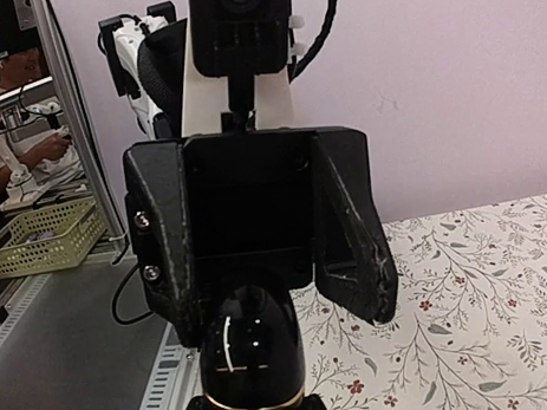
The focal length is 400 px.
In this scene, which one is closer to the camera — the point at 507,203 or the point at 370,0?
the point at 370,0

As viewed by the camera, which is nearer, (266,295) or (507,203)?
(266,295)

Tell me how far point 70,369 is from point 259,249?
20.42 inches

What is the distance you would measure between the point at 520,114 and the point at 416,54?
255mm

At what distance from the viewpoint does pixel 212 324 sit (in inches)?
3.52

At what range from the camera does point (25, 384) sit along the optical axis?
49.6 cm

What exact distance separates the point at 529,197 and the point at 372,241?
0.77 meters

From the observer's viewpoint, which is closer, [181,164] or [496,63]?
[181,164]

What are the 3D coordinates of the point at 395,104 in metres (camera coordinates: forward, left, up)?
(0.699, -0.223, 0.182)

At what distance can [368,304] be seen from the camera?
9.9 cm

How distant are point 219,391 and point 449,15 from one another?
2.404 ft

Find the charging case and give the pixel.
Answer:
(249, 373)

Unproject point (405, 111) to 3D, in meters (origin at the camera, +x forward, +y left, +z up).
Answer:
(0.703, -0.244, 0.171)

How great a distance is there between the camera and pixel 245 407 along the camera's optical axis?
0.234 ft

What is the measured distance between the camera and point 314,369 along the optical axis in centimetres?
46.7

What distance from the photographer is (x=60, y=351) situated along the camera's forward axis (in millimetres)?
559

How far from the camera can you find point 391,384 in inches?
16.60

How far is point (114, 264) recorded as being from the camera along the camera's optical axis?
2.557 feet
